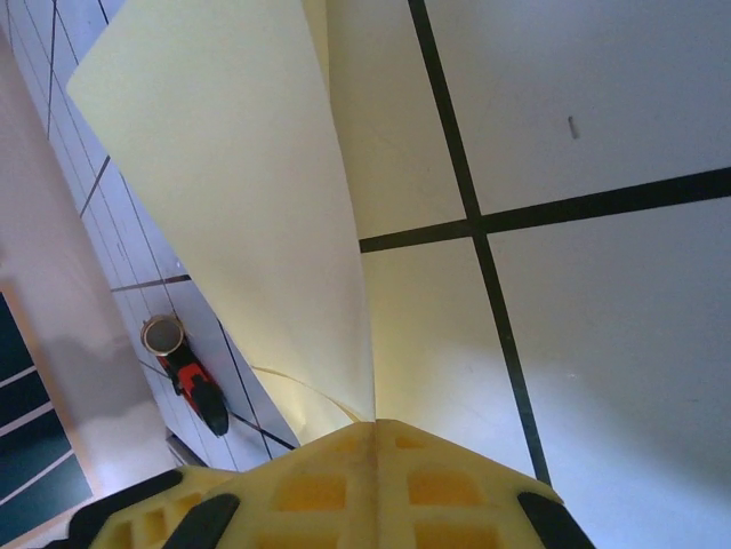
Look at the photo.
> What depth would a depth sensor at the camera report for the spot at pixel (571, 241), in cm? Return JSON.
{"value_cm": 8.1}
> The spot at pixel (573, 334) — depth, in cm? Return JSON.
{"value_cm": 8.7}
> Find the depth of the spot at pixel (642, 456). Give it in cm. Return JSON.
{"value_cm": 8.4}
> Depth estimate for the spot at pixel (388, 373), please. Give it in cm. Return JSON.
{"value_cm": 14.2}
